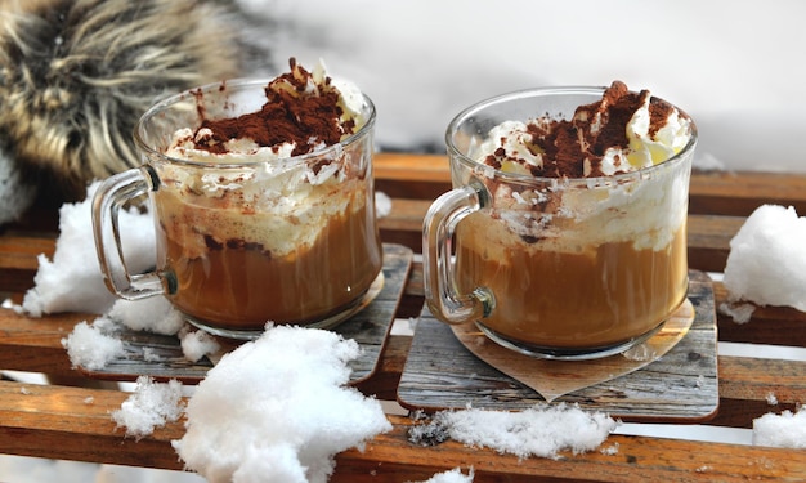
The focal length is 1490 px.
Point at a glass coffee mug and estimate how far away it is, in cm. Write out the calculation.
Pixel: (247, 224)
Endpoints: (98, 191), (381, 253)
Apparent size = √((381 − 98)² + (253 − 191)²) = 290 px
Actual size ≈ 10.3 cm
Depth = focal length × actual size / apparent size = 1490 × 10.3 / 290 = 52.9 cm
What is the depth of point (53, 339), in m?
0.566
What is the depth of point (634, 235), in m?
0.497
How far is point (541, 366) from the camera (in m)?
0.521
